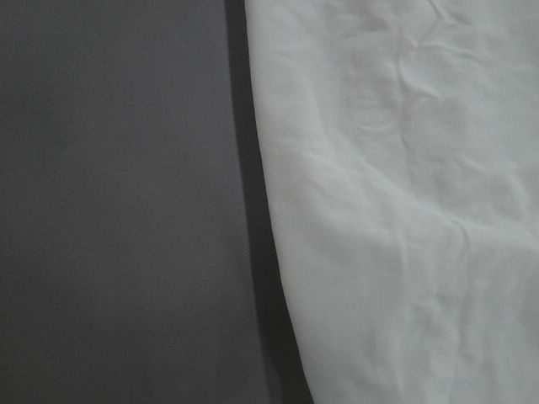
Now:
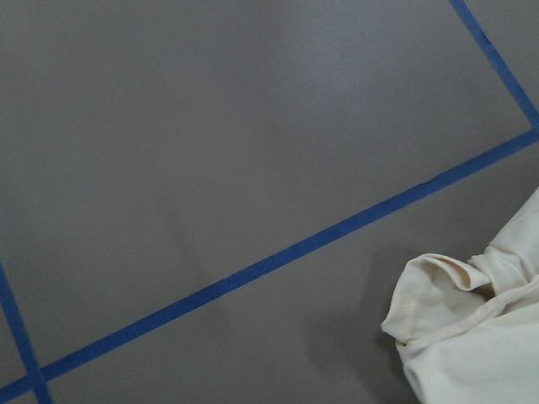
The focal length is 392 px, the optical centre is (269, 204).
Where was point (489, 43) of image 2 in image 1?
out of view
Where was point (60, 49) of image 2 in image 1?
out of view
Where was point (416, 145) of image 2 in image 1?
out of view
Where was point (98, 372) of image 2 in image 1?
out of view
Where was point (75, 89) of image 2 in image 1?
out of view
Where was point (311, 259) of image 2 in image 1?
out of view
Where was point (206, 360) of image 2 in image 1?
out of view
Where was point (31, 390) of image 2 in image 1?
out of view
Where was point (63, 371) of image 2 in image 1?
out of view
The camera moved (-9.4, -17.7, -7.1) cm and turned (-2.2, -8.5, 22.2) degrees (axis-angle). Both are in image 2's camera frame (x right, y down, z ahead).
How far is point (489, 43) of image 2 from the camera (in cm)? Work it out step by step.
In image 1: out of view, so can't triangulate
Depth ≈ 29.7 cm
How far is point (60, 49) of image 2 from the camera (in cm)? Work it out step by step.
In image 1: out of view, so can't triangulate
Depth ≈ 30.3 cm
